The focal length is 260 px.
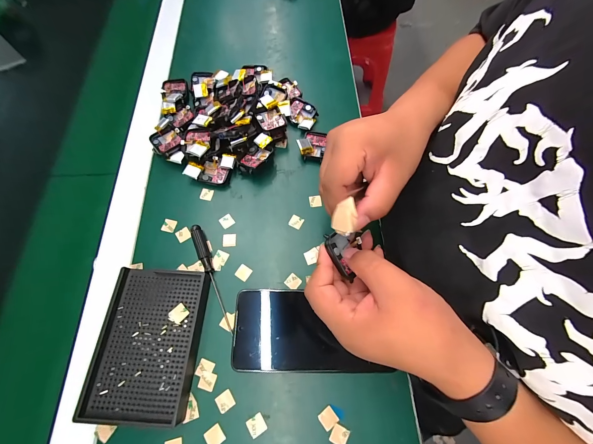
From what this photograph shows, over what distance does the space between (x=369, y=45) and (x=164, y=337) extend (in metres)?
1.121

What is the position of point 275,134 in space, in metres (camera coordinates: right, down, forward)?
(-0.030, -0.122, 0.355)

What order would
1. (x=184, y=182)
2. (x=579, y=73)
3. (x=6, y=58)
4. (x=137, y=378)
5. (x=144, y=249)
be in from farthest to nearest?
(x=6, y=58) > (x=184, y=182) > (x=144, y=249) > (x=137, y=378) > (x=579, y=73)

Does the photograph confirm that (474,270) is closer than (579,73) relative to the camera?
No

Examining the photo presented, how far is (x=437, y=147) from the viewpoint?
0.827 feet

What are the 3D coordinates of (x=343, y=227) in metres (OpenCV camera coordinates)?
(0.034, 0.004, 0.184)

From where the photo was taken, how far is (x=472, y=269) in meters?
0.218

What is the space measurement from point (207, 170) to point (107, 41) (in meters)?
0.409

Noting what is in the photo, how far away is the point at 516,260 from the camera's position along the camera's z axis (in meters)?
0.180

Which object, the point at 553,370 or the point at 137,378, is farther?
the point at 137,378

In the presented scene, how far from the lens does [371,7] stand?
2.659ft

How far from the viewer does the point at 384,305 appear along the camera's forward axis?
18.1 cm

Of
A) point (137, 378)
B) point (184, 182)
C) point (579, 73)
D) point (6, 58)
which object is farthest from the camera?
point (6, 58)

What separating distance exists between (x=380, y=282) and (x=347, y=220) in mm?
52

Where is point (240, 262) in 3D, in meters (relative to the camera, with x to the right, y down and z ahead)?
(-0.065, 0.047, 0.300)

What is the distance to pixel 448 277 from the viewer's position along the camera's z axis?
23.1 centimetres

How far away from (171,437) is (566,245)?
345 millimetres

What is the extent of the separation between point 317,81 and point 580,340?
1.419 feet

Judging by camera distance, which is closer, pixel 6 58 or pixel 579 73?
pixel 579 73

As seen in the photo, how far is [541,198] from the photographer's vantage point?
0.169 m

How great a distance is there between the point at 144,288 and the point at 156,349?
6.4 centimetres

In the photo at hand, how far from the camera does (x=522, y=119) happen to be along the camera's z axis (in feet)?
0.594

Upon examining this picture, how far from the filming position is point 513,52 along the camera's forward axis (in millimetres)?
198
